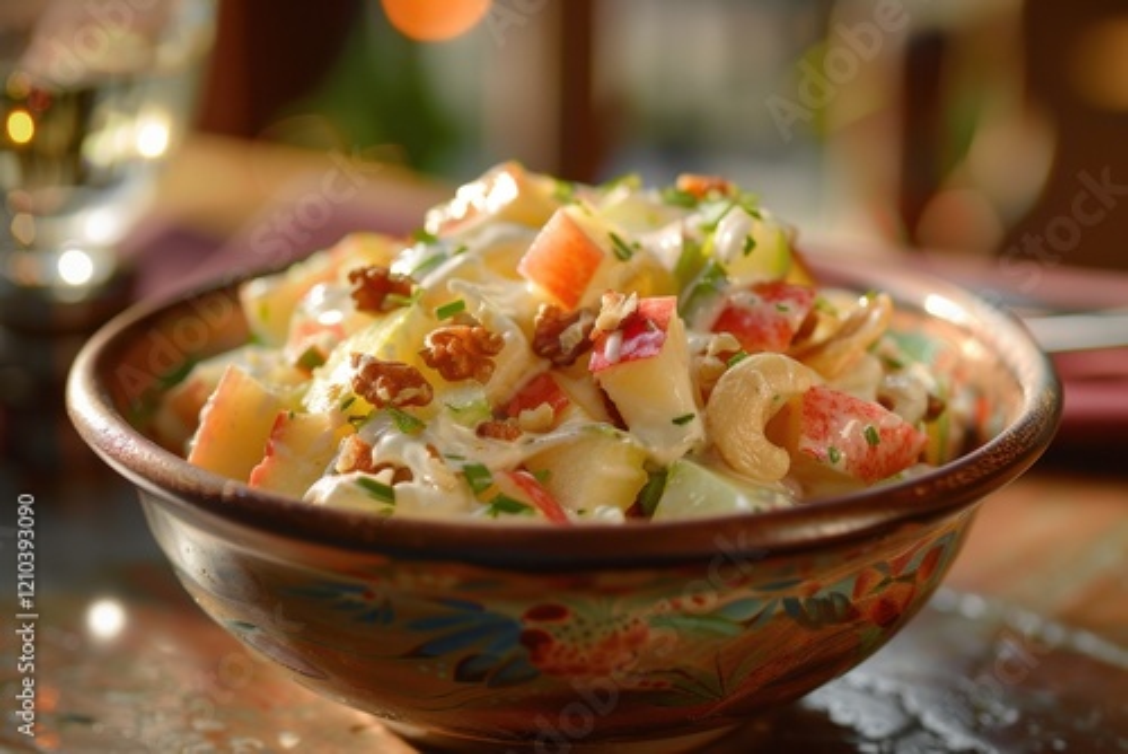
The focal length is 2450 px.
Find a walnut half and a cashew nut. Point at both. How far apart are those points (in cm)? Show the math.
Walnut half: pixel (389, 382), depth: about 42.2 cm
Cashew nut: pixel (754, 411), depth: about 42.2 cm
Gap across the image: about 6.3 cm
Depth gap = 42.2 - 42.2 = 0.0 cm
Distance = sqrt(gap across the image^2 + depth gap^2) = sqrt(6.3^2 + 0.0^2) = 6.3 cm
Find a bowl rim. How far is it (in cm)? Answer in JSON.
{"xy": [594, 536], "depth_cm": 37.4}
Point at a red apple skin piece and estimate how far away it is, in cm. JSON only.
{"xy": [851, 434], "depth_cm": 43.1}
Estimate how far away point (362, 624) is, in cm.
39.7
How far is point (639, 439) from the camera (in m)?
0.42
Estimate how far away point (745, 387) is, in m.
0.42
